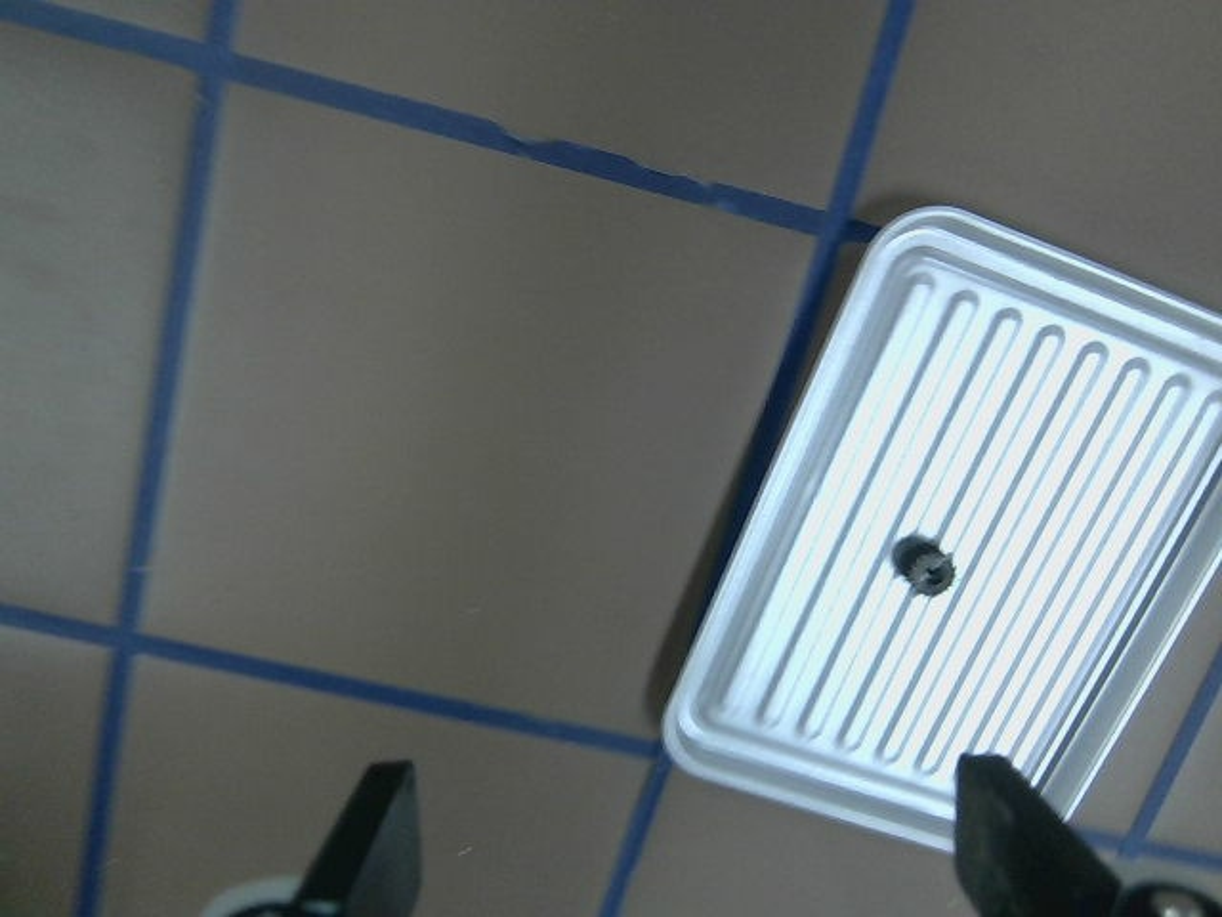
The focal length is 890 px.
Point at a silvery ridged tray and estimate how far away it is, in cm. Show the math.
Position in the image: (802, 765)
Opposite edges: (859, 825), (1104, 269)
Size in pixels = √((1104 - 859)² + (825 - 269)²) = 608 px
Actual size ≈ 26.0 cm
Distance = focal length · actual size / size in pixels = 890 · 26.0 / 608 = 38.1 cm
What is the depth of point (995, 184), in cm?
33.7
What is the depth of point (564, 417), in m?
0.349
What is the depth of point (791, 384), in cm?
35.1
